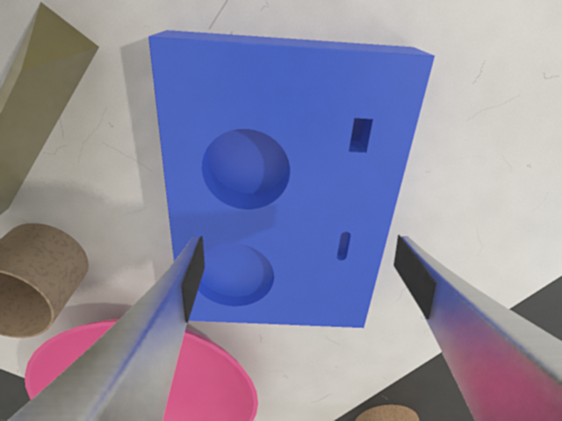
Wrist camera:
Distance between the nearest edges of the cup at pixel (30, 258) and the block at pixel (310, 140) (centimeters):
6 centimetres
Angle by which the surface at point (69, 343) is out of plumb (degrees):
50°
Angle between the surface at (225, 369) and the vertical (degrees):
60°
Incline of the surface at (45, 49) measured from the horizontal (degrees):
90°
